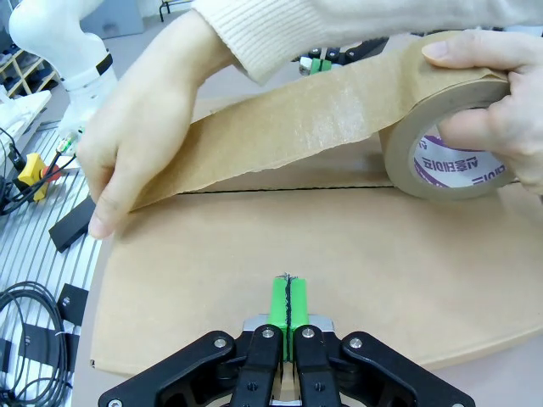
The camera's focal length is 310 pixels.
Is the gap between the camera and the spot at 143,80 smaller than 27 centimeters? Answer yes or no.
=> yes
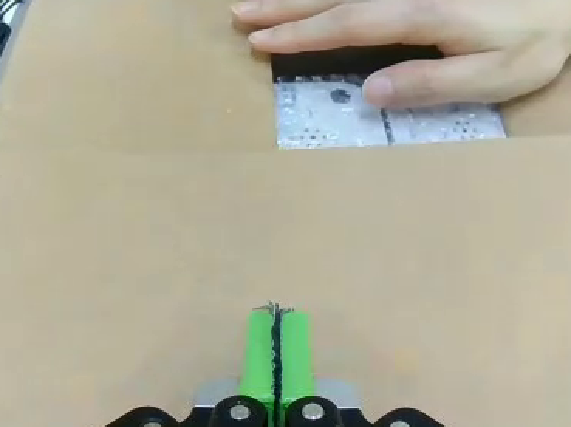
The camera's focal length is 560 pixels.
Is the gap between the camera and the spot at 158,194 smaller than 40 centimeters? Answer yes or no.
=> yes
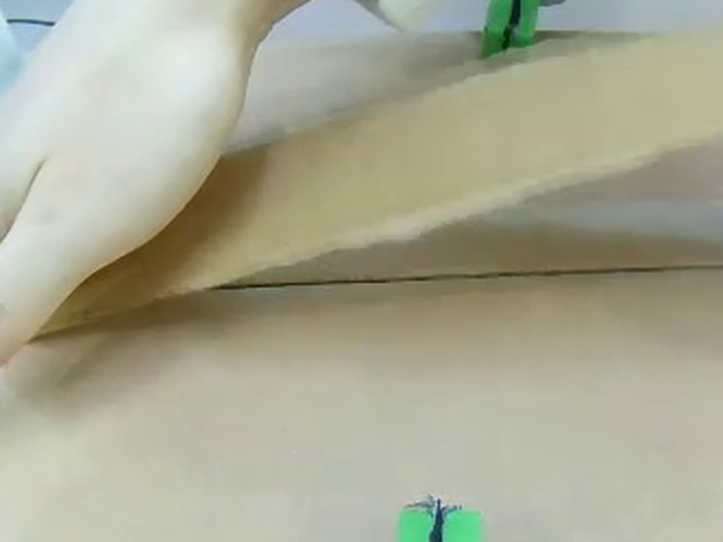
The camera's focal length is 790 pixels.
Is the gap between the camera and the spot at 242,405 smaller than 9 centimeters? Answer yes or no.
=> no
